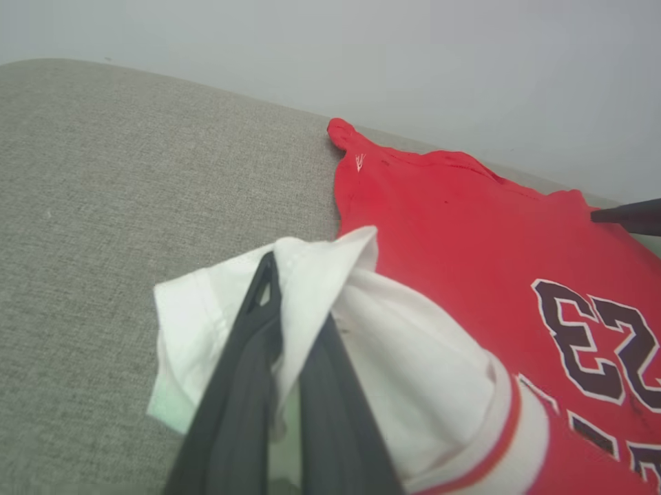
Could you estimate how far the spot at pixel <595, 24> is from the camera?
457 mm
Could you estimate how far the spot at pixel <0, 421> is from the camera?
110 mm
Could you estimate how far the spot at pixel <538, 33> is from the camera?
465 mm
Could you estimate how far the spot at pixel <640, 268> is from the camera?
301 mm
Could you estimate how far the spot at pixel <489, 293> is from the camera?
224 mm
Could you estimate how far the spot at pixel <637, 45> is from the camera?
472 mm
